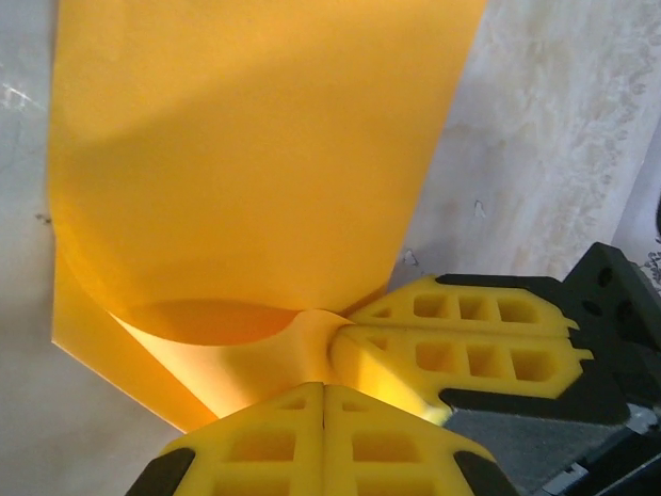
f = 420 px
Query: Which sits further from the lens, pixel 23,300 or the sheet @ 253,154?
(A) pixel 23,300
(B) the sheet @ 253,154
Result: B
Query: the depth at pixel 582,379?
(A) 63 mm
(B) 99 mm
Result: B
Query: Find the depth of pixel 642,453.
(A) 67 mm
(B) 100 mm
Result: B
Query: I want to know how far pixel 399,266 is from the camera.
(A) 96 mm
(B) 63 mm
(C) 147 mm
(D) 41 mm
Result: C
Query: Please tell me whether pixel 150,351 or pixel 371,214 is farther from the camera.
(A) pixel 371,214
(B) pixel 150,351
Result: A
